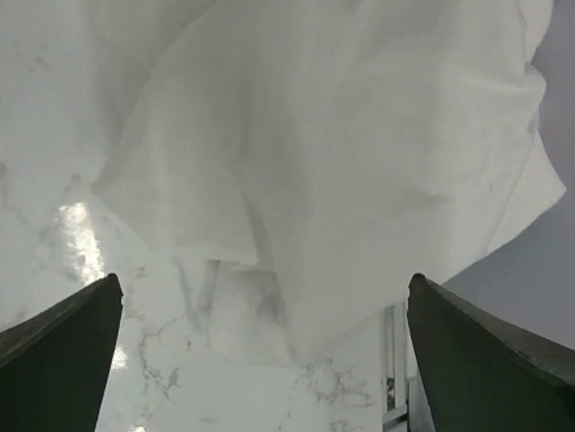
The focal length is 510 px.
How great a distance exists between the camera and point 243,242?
227 millimetres

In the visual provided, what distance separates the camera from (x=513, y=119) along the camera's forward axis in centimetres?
23.5

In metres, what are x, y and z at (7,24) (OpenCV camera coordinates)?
(-0.117, -0.080, 0.206)

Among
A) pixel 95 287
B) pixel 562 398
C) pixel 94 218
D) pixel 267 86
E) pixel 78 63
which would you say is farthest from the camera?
pixel 94 218

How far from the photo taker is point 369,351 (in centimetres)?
36.0

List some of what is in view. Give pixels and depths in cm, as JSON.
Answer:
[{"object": "white t-shirt", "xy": [361, 101], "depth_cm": 21.4}]

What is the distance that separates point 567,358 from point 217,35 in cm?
16.3

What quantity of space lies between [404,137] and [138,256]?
5.65 inches

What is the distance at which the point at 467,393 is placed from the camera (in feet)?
0.35

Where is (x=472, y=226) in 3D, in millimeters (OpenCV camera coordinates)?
(95, 5, 266)

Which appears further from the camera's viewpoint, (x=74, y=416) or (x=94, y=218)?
(x=94, y=218)

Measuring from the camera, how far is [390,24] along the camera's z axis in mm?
202

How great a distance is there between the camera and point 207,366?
11.75 inches

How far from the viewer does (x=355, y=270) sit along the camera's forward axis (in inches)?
9.39

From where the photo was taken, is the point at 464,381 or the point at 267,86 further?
the point at 267,86

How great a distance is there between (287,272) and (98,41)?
5.23 inches

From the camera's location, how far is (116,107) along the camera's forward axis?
0.774 ft

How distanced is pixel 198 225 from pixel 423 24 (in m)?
0.13
